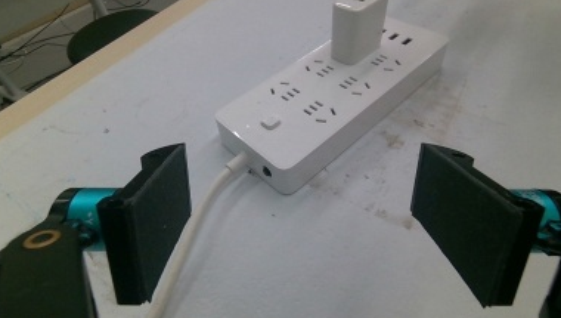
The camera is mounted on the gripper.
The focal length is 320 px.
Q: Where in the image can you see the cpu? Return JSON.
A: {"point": null}
Q: Give a pixel on the strip, and its distance along the optical axis in cm. Return JSON.
A: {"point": [329, 104], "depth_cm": 25.3}
Q: camera to the point at [294, 111] distance pls
Give it in cm. Return JSON.
A: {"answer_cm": 25.0}
Q: At which pixel can you see a charger, and how far away, in cm? Return JSON.
A: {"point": [359, 24], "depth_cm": 25.7}
